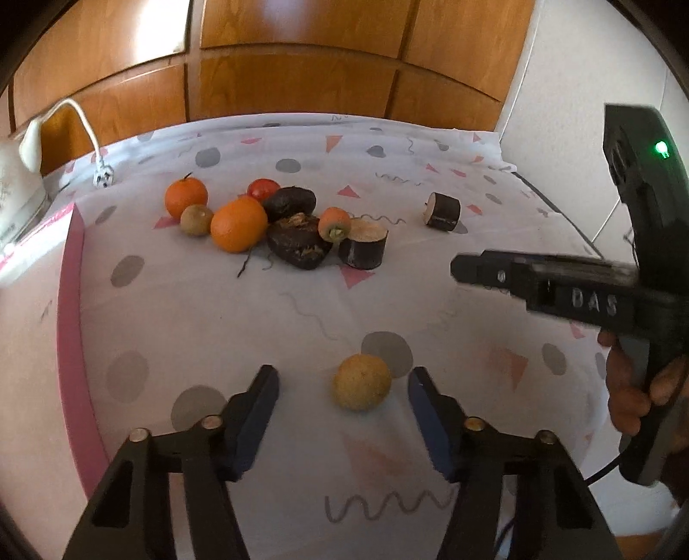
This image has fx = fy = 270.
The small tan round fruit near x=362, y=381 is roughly 2.6 centimetres across.
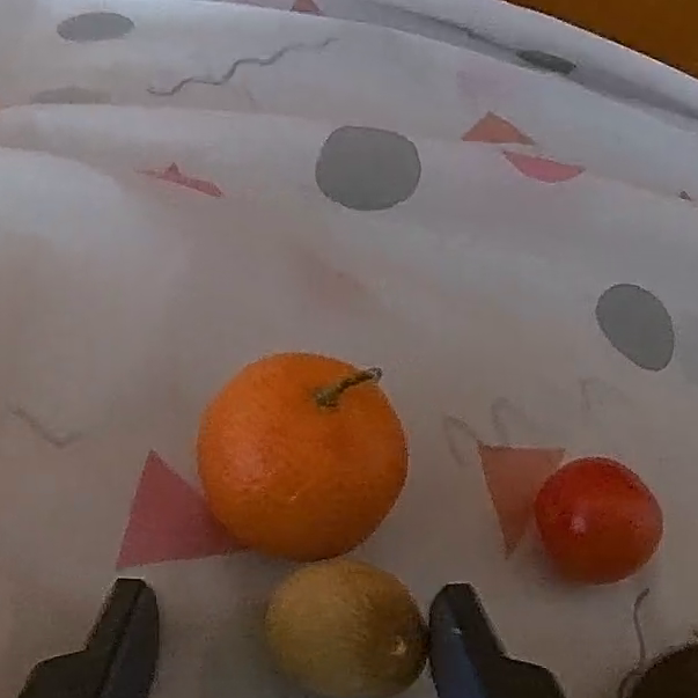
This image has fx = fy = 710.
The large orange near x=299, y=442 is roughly 3.7 centimetres across.
